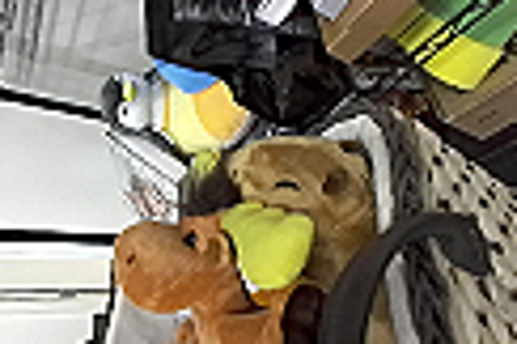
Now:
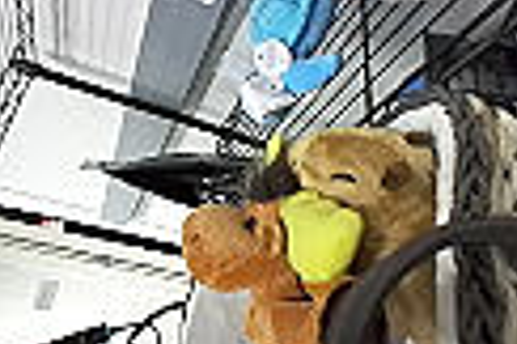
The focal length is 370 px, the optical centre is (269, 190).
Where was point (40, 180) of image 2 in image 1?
out of view
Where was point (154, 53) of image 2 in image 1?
out of view
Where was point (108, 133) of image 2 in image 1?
out of view
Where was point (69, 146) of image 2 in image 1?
out of view
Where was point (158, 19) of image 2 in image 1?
out of view
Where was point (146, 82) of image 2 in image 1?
out of view
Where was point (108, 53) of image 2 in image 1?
out of view
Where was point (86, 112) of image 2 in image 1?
out of view
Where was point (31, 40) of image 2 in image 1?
out of view
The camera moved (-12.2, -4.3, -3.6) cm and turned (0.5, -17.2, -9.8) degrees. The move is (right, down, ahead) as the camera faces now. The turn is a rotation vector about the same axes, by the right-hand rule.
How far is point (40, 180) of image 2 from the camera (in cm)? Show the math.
Same point in image 1: out of view, so can't triangulate
Depth by eye ≈ 127.2 cm
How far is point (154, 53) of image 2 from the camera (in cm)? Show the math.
Same point in image 1: out of view, so can't triangulate
Depth by eye ≈ 74.3 cm
